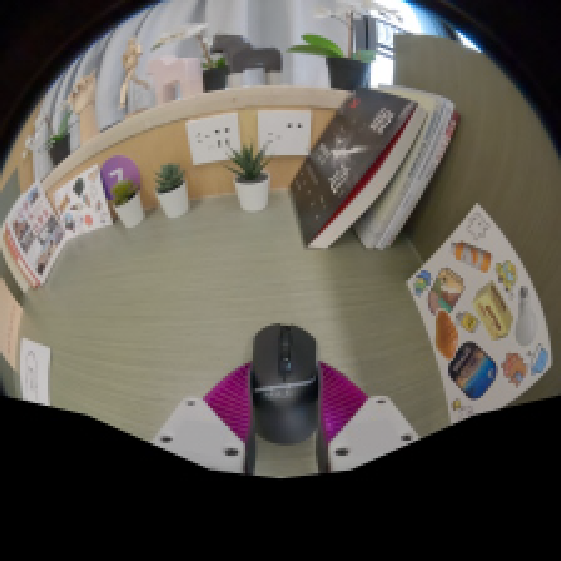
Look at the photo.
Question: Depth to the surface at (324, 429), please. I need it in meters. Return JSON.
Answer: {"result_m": 0.076}

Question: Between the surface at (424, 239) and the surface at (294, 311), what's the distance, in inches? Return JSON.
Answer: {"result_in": 8.8}

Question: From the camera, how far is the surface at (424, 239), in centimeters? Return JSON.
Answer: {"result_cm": 27.1}

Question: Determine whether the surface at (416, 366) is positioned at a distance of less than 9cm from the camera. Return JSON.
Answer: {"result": false}

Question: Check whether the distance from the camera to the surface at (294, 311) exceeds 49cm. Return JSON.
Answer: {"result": false}

